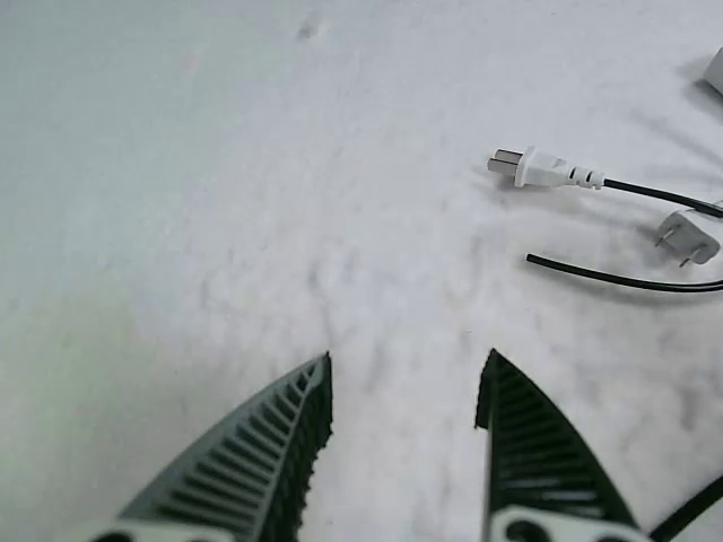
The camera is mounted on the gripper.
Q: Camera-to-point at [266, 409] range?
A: 105 mm.
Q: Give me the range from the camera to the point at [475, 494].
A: 182 mm.
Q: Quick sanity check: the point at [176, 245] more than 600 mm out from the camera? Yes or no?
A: No.
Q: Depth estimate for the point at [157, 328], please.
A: 228 mm.
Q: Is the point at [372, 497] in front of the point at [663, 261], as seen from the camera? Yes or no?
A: Yes.
